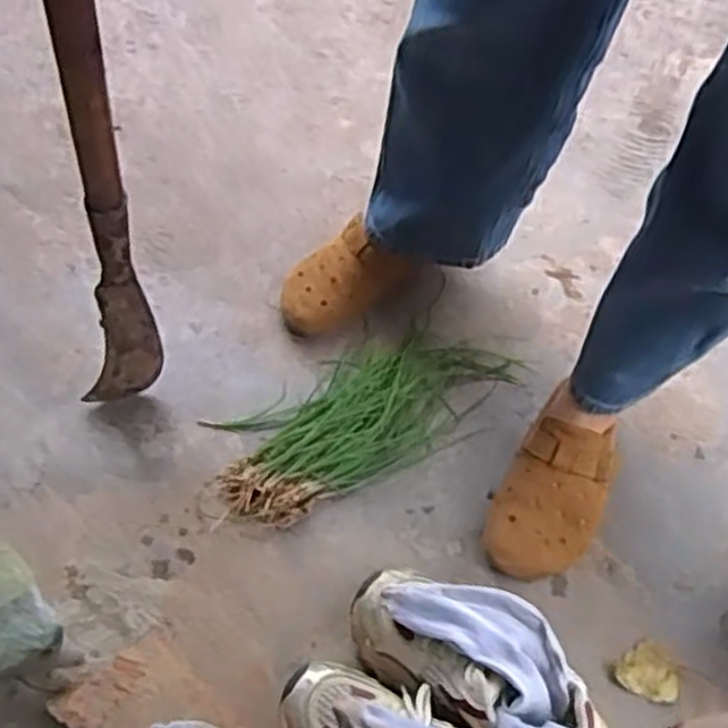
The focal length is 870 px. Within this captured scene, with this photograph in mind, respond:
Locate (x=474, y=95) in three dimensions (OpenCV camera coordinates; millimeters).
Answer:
(96, -236, 804)

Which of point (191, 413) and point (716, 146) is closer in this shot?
point (716, 146)

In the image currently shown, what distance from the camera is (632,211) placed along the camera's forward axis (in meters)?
1.216

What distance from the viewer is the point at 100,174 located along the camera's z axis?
0.696m

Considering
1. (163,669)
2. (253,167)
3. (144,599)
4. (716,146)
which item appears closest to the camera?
(716,146)

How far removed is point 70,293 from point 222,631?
0.484 meters

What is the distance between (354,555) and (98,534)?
267mm

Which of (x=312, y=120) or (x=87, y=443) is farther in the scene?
(x=312, y=120)

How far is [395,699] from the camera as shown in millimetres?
731

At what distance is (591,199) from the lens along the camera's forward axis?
1.237 m

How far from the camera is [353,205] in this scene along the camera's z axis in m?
1.173

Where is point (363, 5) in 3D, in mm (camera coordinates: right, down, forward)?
(-4, -576, 1458)

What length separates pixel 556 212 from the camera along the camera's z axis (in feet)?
3.948

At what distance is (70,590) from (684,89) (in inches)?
44.24

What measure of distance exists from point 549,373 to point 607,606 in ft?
0.930

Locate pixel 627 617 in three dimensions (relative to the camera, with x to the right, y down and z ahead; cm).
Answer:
(25.6, 24.8, 85.5)

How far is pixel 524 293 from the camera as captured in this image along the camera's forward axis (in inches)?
43.53

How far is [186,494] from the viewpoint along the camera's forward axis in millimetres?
906

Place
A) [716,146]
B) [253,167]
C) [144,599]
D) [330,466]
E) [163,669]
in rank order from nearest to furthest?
[716,146], [163,669], [144,599], [330,466], [253,167]

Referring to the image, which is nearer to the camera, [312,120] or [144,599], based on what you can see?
[144,599]

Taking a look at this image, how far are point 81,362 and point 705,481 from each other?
708 mm

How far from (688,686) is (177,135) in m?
0.961

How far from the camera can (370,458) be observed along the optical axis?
93.2 centimetres
